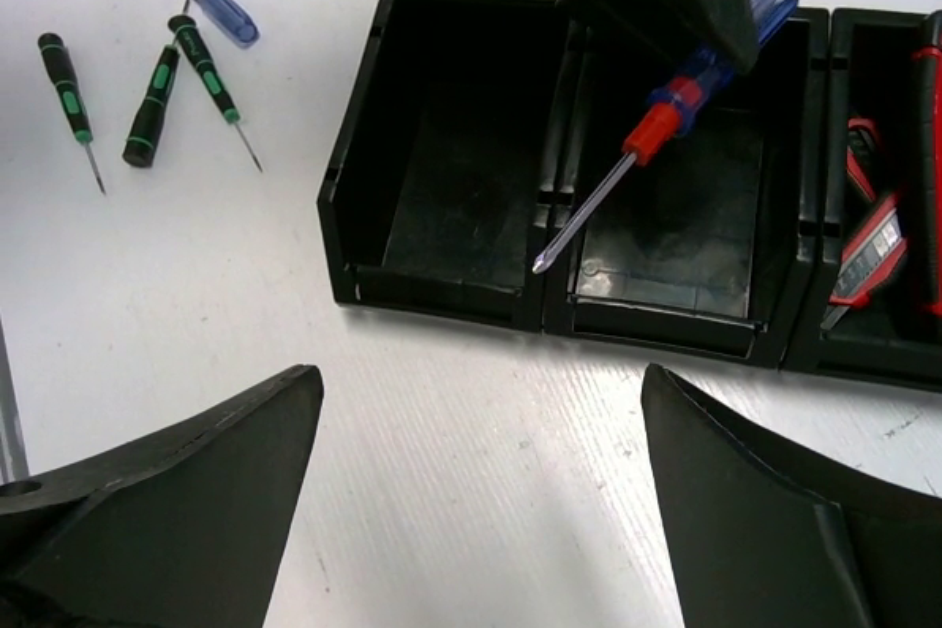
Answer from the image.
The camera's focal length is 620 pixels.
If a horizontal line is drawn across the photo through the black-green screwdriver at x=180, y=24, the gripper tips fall below it.
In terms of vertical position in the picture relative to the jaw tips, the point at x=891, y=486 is further down.
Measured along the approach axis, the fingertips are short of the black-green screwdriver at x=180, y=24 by 365mm.
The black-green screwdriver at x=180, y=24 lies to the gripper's left.
